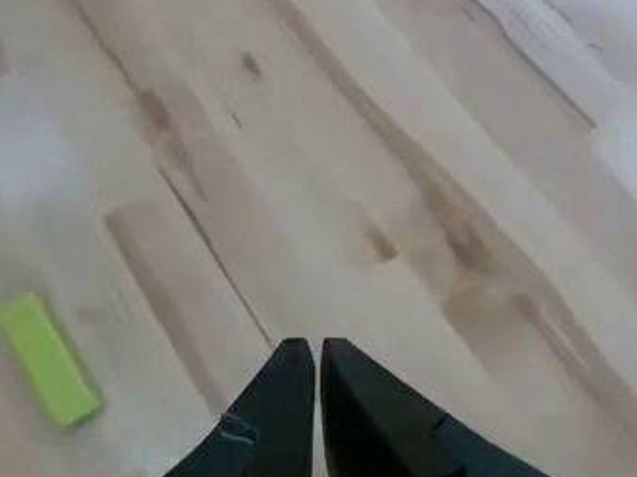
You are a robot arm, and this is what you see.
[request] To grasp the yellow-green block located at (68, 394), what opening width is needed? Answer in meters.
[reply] 0.024 m
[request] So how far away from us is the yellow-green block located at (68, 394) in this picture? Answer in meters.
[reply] 0.313 m
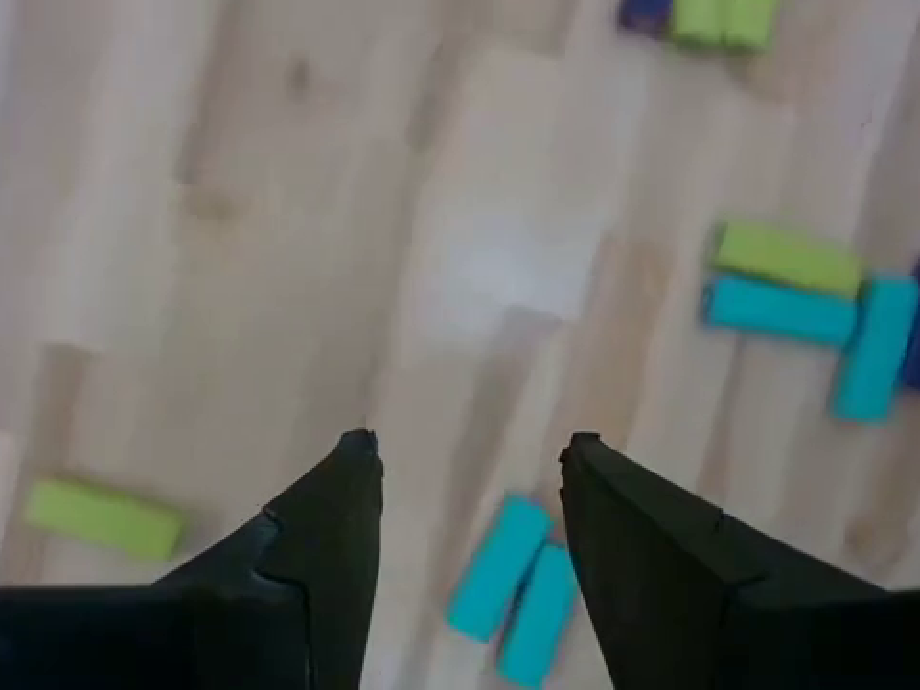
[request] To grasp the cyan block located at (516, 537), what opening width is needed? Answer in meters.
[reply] 0.027 m
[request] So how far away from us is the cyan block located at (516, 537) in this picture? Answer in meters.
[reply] 0.320 m
